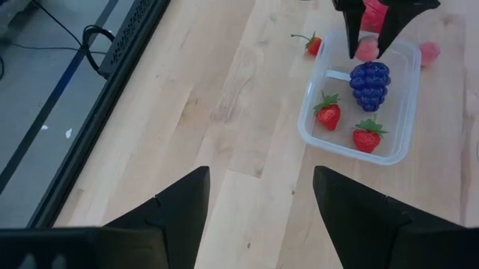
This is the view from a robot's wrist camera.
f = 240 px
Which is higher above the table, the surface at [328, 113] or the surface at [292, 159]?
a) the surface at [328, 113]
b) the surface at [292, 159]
a)
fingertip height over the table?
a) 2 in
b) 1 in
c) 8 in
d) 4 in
c)
